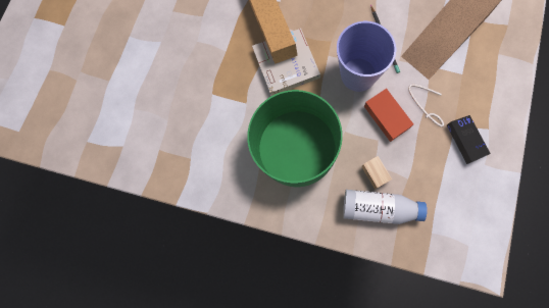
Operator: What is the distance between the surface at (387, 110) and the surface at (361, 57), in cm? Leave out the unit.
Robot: 11
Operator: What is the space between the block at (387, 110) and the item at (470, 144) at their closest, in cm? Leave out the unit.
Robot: 6
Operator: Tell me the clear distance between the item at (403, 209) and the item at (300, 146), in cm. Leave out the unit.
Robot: 4
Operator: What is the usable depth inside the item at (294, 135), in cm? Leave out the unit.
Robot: 10
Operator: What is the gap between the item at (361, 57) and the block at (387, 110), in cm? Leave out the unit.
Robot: 2
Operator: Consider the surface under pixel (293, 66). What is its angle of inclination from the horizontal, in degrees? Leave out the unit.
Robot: 0
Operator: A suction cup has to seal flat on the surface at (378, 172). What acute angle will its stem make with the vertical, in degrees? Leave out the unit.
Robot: 0
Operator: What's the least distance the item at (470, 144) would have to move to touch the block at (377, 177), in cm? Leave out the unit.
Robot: 13
